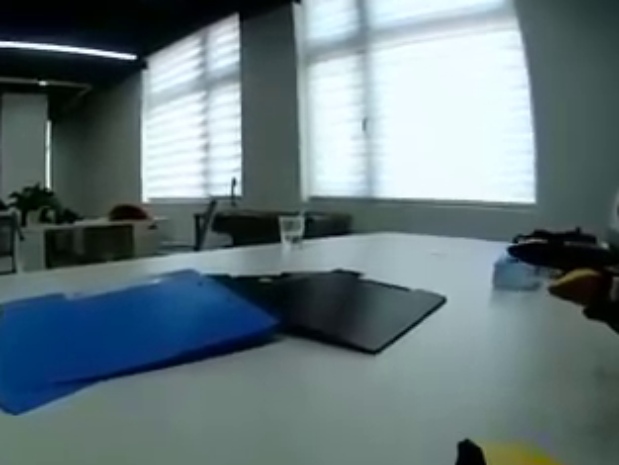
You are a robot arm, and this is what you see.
Query: whether the point at (x=568, y=133) is farther from the viewer than the point at (x=153, y=72)
Write 1 for yes and 0 for no.
Result: 0
Query: What distance separates the point at (x=481, y=260) from the camera?
Result: I'd estimate 1.22 m.
Query: Check the photo: how much farther is the point at (x=449, y=4) than the point at (x=4, y=394)?
Result: About 2.10 m further away.
